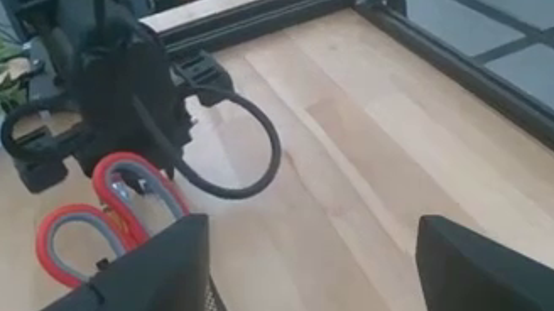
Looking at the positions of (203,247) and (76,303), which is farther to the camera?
(203,247)

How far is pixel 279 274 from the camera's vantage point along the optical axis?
0.39 metres

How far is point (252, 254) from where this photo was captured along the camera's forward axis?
1.354 feet

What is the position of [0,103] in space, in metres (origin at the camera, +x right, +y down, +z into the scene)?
(-0.287, -0.054, 0.569)

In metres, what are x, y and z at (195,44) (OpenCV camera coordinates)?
(-0.101, -0.137, 0.683)

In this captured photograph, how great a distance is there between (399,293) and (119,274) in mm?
310

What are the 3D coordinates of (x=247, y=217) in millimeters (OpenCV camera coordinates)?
(-24, 49, 446)

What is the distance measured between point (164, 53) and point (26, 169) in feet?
0.51

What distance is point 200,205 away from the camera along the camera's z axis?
469 mm

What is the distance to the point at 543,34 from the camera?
2077 mm

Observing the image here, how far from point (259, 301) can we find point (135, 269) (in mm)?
310

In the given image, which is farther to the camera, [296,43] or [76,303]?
[296,43]

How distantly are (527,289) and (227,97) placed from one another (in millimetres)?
378

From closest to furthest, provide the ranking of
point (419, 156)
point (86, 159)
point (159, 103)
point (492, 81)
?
point (159, 103), point (86, 159), point (419, 156), point (492, 81)

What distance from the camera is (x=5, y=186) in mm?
543

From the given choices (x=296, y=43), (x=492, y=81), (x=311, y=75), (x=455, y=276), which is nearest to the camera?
(x=455, y=276)

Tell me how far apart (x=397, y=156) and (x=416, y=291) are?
14.0 cm

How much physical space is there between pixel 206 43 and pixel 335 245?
373 millimetres

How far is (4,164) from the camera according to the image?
575mm

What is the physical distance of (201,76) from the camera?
0.45m

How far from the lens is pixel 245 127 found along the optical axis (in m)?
0.55

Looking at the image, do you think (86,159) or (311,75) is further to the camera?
(311,75)

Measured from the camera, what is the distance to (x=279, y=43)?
0.67 metres
